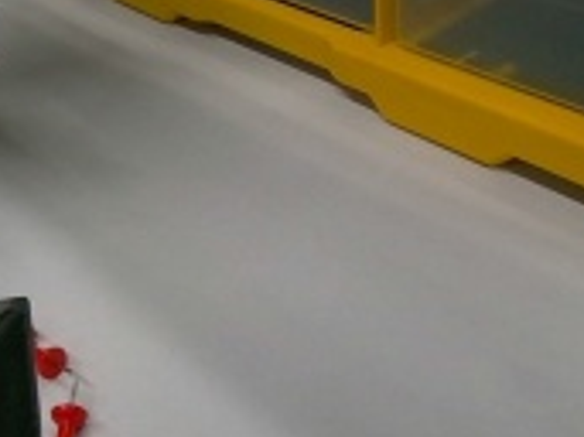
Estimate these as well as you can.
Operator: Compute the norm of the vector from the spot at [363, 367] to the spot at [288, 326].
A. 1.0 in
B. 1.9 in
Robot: A.
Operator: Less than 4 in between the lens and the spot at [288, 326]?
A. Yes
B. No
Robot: B.
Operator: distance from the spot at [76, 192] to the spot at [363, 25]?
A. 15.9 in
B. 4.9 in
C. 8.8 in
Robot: B.
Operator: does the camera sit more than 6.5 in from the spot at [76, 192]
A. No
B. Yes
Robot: B.
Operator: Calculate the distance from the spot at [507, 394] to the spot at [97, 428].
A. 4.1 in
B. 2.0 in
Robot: A.
